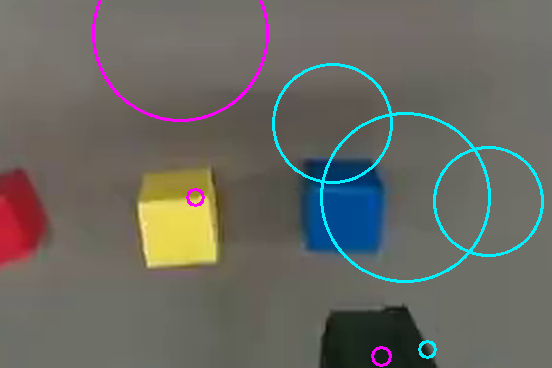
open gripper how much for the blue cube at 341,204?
About 5.4 centimeters, judging by the image.
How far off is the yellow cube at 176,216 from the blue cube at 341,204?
approx 11.0 centimeters
